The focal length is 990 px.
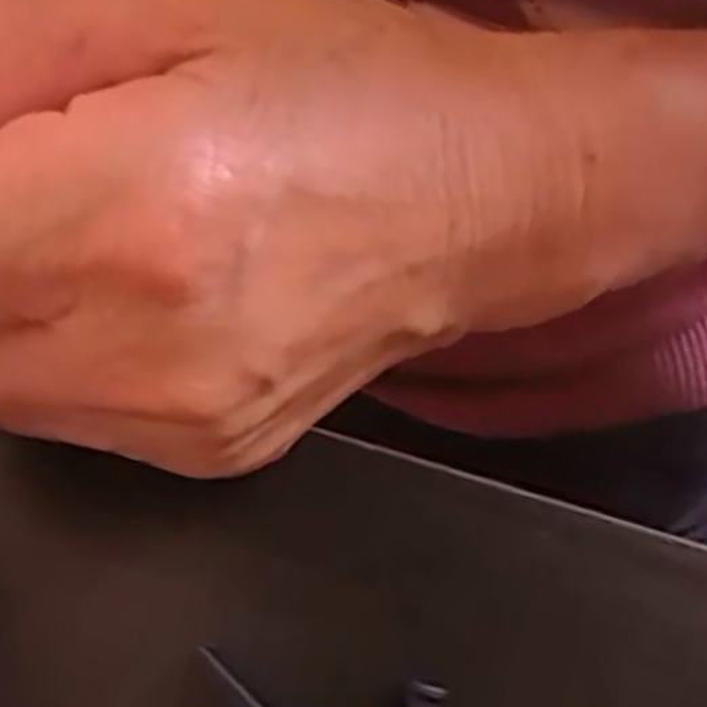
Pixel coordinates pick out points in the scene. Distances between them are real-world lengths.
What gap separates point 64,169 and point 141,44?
2.7 cm

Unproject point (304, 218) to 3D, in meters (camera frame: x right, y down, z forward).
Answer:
(-0.007, -0.019, 0.143)

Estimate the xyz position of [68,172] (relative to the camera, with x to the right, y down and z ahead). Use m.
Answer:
(-0.036, -0.022, 0.130)

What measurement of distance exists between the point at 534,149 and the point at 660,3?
4.06 inches

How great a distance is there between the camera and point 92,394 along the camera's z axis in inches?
5.68

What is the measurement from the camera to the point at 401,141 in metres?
0.156

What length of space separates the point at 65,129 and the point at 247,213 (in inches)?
0.97

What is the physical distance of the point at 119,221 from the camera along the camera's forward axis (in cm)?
12.9

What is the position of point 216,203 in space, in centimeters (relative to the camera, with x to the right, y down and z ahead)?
(-1.8, -1.9, 13.3)

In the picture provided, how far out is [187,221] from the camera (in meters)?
0.131

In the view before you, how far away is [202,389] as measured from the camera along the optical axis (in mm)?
143

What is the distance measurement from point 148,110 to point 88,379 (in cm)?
3.8

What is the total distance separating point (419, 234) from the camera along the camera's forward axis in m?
0.161

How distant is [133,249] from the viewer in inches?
5.08

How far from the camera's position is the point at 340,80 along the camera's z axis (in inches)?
6.04

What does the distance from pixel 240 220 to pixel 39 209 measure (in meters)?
0.025

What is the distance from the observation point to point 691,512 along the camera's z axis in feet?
1.273
